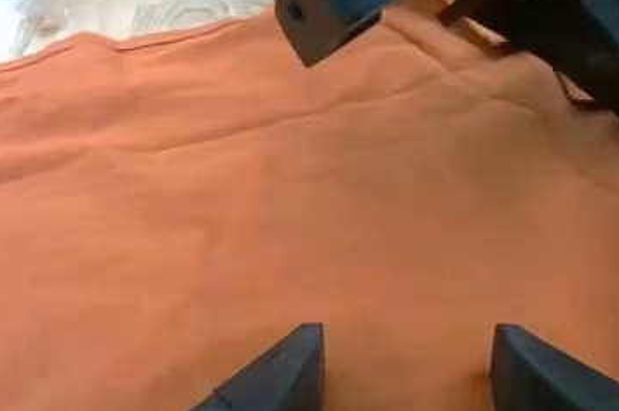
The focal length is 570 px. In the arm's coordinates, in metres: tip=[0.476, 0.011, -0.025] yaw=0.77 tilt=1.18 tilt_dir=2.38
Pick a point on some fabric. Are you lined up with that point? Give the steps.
Fabric: at (68, 282)
Going straight down, the gripper lands at: (417, 371)
Error right in the image ≈ -0.083 m
Error up in the image ≈ 0.026 m
Image right, in the arm's axes = (cos(yaw), sin(yaw)) = (cos(0.77), sin(0.77)) = (0.718, 0.696)
Image up, in the arm's axes = (-sin(yaw), cos(yaw)) = (-0.696, 0.718)
Move = error right × image right + error up × image up = -0.083 × (0.718, 0.696) + 0.026 × (-0.696, 0.718) = (-0.078, -0.039) m
Goal = tip + move = (0.476, 0.011) + (-0.078, -0.039) = (0.398, -0.028) m
Distance to move = √((-0.078)² + (-0.039)²) = 0.087 m
Lined up (within 0.02 m)? 0.087 ≥ 0.02, so no
